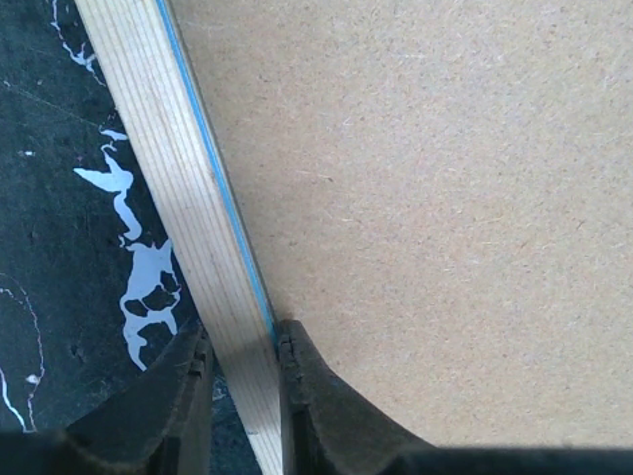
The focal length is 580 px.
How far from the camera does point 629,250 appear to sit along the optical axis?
15.5cm

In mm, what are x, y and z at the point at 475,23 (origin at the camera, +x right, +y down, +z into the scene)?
(32, -44, 126)

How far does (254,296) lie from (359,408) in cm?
5.2

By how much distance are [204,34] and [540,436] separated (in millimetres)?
147

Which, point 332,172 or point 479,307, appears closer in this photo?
point 332,172

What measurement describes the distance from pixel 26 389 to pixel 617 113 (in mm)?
167

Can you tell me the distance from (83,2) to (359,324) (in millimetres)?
98

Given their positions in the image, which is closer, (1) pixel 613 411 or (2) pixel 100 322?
(2) pixel 100 322

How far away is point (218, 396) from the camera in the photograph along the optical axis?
0.532ft

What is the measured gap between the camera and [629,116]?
5.50 inches

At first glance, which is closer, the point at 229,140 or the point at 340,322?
the point at 229,140

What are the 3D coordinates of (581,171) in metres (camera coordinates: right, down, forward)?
(0.062, -0.015, 0.144)

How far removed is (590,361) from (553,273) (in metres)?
0.033

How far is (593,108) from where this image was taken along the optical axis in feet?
0.452

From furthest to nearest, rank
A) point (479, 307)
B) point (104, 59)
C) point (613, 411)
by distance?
1. point (613, 411)
2. point (479, 307)
3. point (104, 59)

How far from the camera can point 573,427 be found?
0.178m

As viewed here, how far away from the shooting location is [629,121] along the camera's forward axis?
0.140 meters

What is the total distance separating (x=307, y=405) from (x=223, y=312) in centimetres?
5.2

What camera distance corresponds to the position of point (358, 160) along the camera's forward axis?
13.5cm

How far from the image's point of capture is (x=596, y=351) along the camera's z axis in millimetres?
167

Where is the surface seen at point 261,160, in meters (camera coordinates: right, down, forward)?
(-0.013, -0.017, 0.132)

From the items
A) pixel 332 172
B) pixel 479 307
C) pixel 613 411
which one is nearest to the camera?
pixel 332 172

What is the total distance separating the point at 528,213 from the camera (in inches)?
5.76
